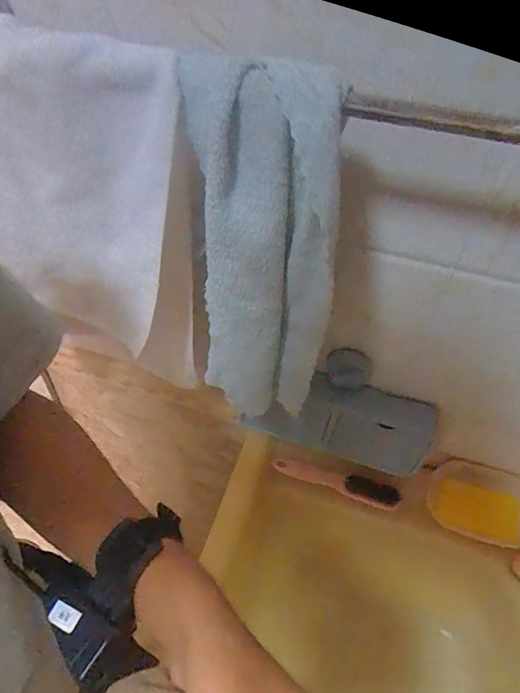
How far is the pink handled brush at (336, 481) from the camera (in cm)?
66.9
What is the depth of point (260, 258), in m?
0.397
